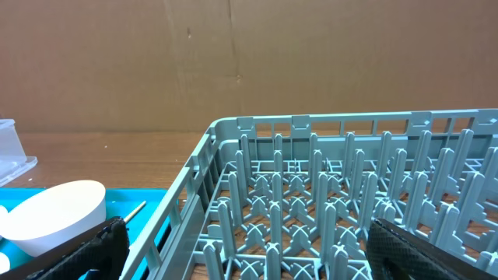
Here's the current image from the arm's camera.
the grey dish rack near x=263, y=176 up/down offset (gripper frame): Down 5.7 inches.
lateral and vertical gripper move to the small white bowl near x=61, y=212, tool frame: Left 10.0 inches and down 6.3 inches.
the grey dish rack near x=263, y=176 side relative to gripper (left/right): Right.
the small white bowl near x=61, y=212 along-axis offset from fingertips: 7.6 inches.
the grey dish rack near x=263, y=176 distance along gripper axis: 10.3 inches.
